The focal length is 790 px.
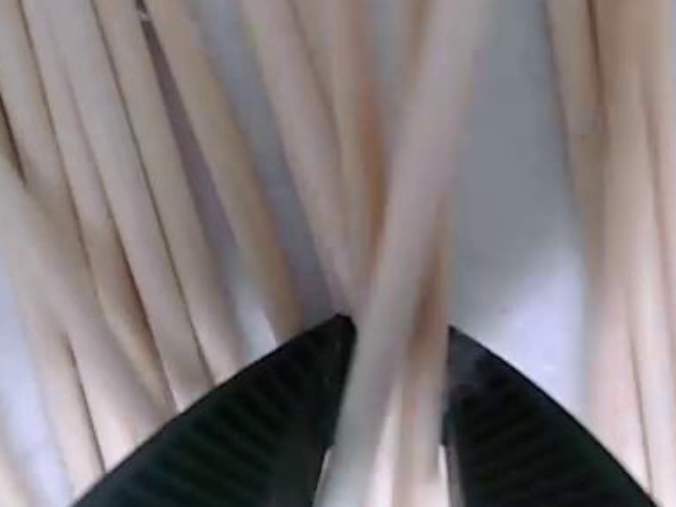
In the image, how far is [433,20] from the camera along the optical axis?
11.0 cm

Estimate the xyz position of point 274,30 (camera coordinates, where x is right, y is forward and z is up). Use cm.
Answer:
(-0.9, 11.0, 3.1)

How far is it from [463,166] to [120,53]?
51 mm

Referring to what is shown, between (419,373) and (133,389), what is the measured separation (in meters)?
0.045

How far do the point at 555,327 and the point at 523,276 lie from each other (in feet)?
0.034

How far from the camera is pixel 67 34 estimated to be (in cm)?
11.1

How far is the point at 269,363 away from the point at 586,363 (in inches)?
2.06

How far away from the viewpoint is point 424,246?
0.121 m

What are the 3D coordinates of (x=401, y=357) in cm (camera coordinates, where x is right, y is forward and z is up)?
(1.0, 12.7, -1.7)

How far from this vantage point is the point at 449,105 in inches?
4.48

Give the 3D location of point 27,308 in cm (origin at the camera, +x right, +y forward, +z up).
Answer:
(-4.7, 12.6, -0.8)

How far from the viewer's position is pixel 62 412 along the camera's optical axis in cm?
13.2

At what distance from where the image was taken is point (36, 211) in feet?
0.394

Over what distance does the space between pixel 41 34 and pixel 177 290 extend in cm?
4.1

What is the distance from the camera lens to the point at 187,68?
0.113m

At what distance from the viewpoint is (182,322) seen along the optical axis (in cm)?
12.6

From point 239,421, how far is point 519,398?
0.125 ft

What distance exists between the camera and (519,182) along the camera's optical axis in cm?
12.0
